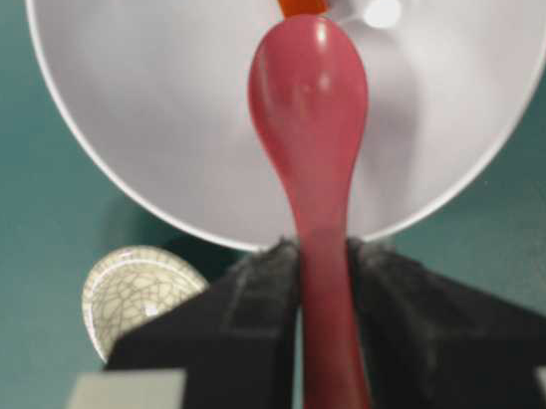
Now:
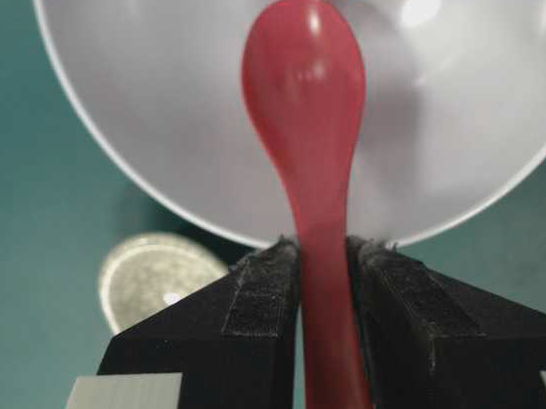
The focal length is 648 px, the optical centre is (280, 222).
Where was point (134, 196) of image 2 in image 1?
[118, 212]
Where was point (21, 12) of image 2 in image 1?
[16, 35]
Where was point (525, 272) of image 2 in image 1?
[495, 286]
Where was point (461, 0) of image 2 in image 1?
[425, 21]
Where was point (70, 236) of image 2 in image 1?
[55, 252]
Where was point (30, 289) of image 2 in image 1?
[14, 306]
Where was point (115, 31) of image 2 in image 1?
[102, 44]
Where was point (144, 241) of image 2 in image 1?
[128, 255]
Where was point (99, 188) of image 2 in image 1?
[85, 205]
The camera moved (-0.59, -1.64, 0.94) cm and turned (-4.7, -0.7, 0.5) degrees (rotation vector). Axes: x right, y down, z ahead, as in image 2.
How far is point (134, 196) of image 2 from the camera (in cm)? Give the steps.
In image 1: (118, 212)
Lens distortion: small
Without the rotation = (118, 212) rotated by (4.7, 0.7, -0.5) degrees = (125, 160)
Parallax in y = 160 - 196 = -36 px
Pixels from centre = 160 - 222 = -62 px
Depth = (focal length × move down - pixels from centre × move ahead) / parallax = (648 × (-1.64) - (-62) × 0.94) / (-36) = (-1062.72 - (-58.28)) / (-36) = -1004.44 / (-36) = 27.9 cm
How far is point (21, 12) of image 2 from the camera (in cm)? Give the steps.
In image 1: (16, 35)
Lens distortion: small
Without the rotation = (16, 35) rotated by (4.7, 0.7, -0.5) degrees = (16, -21)
Parallax in y = -21 - 12 = -33 px
Pixels from centre = -21 - 222 = -243 px
Depth = (focal length × move down - pixels from centre × move ahead) / parallax = (648 × (-1.64) - (-243) × 0.94) / (-33) = (-1062.72 - (-228.42)) / (-33) = -834.3 / (-33) = 25.3 cm
